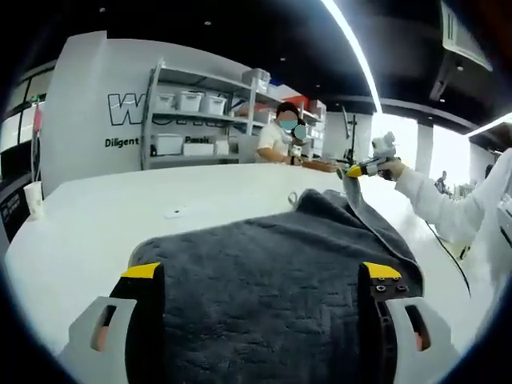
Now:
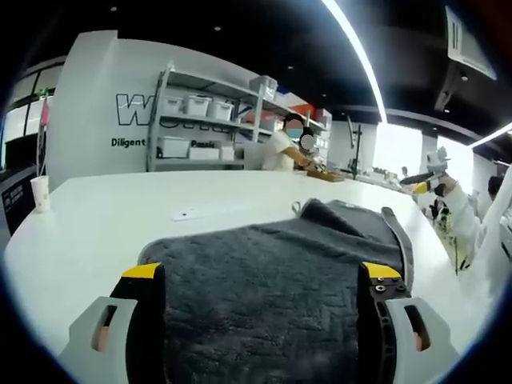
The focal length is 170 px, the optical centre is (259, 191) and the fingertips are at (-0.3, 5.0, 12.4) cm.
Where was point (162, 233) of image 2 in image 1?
[154, 232]
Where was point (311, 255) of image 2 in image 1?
[310, 250]
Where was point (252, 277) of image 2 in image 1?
[247, 276]
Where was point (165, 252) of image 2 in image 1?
[156, 252]
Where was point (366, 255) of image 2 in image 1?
[368, 248]
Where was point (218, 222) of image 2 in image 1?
[211, 217]
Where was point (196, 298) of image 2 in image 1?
[187, 300]
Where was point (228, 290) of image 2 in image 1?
[221, 291]
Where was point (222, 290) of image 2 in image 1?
[216, 291]
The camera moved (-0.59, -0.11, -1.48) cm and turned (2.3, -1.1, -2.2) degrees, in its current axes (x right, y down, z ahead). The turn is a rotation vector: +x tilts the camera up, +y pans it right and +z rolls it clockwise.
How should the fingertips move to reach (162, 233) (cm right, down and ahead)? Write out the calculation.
In image 1: (154, 232)
Lens distortion: too large to triangulate
Depth by eye ≈ 25.2 cm
Right of the camera ≈ -16.8 cm
Down from the camera ≈ 7.2 cm
Offset = (right, down, depth) - fingertips = (-16.8, 7.2, 25.2) - (-0.3, 5.0, 12.4) = (-16.5, 2.2, 12.8) cm
Would closing now pinch that exact spot? no
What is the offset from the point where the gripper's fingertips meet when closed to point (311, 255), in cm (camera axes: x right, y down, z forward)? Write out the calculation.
In image 1: (310, 250)
Lens distortion: small
With the camera's turn undone = (310, 250) rotated by (-2.3, 1.1, 2.2) degrees = (312, 260)
Parallax in y = 260 - 255 = 5 px, too small to triangulate
Depth by eye ≈ 24.3 cm
Right of the camera ≈ 8.1 cm
Down from the camera ≈ 9.9 cm
Offset = (right, down, depth) - fingertips = (8.1, 9.9, 24.3) - (-0.3, 5.0, 12.4) = (8.4, 4.9, 11.9) cm
Would closing now pinch that exact spot? no
